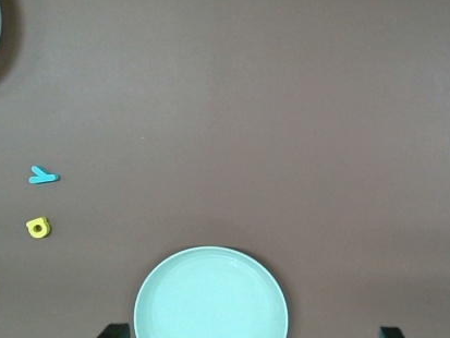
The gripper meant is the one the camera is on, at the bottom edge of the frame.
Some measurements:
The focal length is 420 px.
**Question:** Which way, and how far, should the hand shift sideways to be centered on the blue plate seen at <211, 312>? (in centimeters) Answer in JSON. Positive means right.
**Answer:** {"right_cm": -8.4}

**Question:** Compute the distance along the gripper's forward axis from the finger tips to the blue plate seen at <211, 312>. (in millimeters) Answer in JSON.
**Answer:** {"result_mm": 379}

